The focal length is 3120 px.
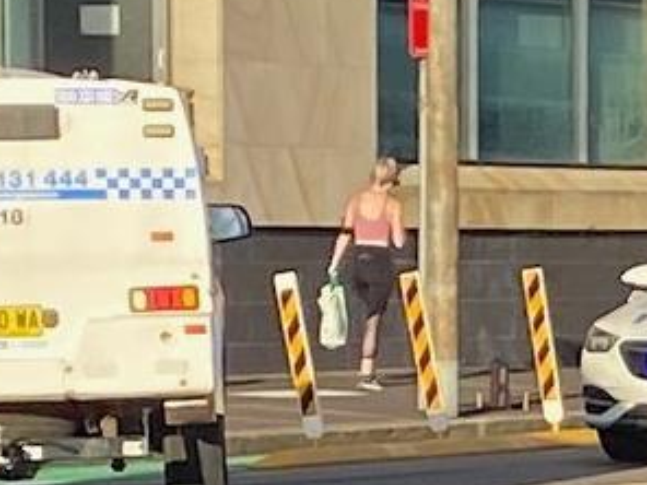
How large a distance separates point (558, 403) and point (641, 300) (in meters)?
3.60

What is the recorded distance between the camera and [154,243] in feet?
46.4

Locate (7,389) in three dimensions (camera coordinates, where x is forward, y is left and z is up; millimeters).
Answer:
(14076, 1419, -663)

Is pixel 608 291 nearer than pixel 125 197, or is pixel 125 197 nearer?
pixel 125 197

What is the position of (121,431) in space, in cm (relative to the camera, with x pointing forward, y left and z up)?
(1447, 93, -87)

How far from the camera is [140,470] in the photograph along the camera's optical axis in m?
18.5

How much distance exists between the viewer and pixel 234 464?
19.3 metres

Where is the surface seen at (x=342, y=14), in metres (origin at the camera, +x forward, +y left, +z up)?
(27.38, -0.16, 2.01)

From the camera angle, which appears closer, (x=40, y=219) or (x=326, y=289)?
(x=40, y=219)

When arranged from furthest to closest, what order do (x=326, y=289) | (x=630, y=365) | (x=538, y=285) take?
(x=326, y=289) > (x=538, y=285) > (x=630, y=365)

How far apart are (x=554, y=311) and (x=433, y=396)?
8626 millimetres

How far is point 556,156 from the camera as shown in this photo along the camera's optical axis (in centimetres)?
3033

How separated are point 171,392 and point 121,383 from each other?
9.0 inches

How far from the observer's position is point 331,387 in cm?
2523

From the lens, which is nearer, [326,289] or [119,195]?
[119,195]

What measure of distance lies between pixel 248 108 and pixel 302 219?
1188 millimetres

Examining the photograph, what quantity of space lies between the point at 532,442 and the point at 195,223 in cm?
749

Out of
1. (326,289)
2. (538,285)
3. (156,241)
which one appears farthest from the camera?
(326,289)

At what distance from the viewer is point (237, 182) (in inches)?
1044

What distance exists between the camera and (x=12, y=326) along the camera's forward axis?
46.3 ft

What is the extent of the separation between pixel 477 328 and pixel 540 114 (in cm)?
251

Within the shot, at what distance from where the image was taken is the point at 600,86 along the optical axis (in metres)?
30.9

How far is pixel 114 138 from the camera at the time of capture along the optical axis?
1425cm
